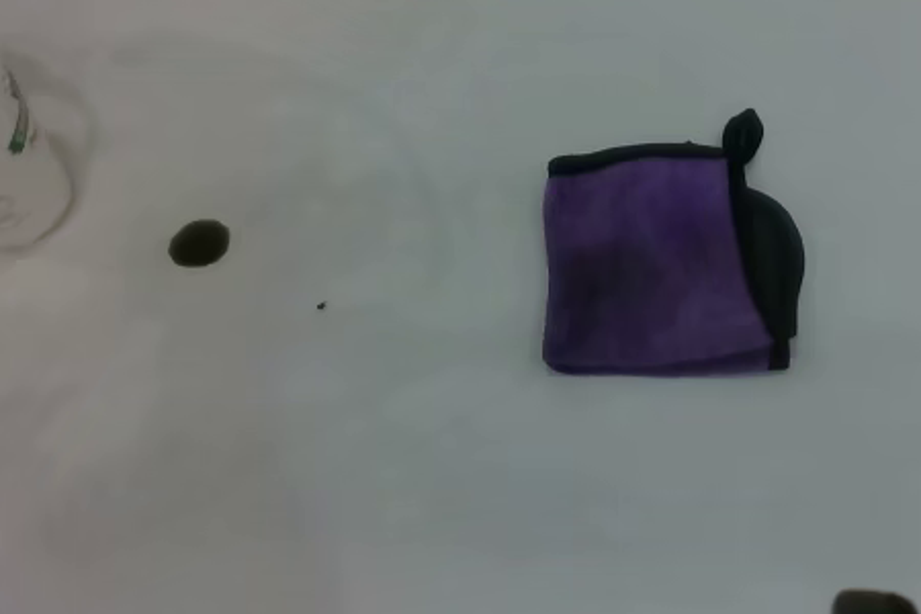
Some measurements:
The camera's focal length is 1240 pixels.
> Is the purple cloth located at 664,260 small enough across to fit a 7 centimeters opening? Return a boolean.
False
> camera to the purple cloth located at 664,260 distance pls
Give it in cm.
57.9 centimeters
